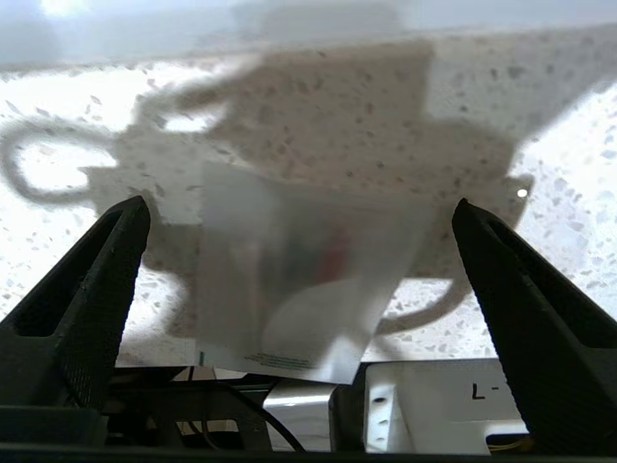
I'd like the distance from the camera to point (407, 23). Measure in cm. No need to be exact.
Roughly 10cm.

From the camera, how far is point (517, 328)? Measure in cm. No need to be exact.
Roughly 10cm.

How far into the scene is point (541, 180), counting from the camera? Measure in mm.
Roughly 128mm.

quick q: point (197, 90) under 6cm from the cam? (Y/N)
N.

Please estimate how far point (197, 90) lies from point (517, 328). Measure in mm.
Roughly 96mm.

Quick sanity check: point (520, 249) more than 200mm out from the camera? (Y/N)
N.

